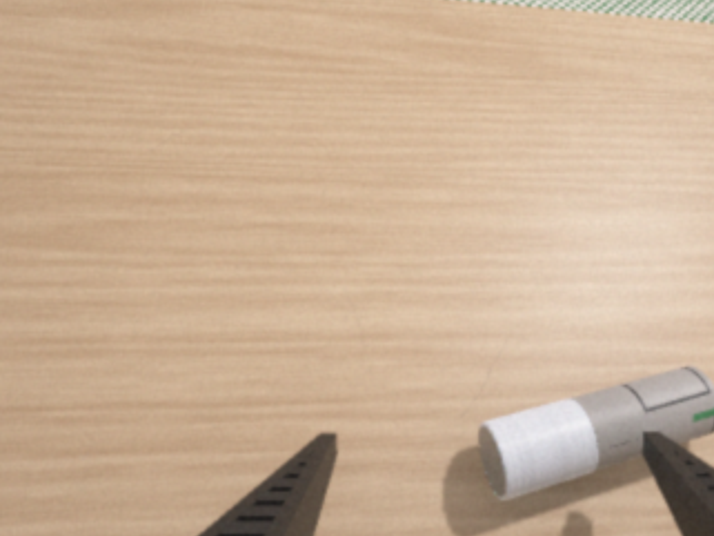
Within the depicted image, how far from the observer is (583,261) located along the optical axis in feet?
0.697

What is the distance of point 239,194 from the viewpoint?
0.221m

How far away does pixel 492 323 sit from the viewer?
20.0 cm

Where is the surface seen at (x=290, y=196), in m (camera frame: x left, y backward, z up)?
(0.022, -0.221, 0.025)

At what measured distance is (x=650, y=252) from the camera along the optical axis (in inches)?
8.48

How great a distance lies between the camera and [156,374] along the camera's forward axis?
0.189 meters

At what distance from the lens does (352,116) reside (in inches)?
9.47

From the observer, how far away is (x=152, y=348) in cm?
19.3

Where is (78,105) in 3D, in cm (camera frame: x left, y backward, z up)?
(9.8, -23.6, 5.9)

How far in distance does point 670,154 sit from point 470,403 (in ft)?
0.465

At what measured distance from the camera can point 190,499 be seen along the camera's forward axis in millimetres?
173

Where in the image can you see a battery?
(595,430)
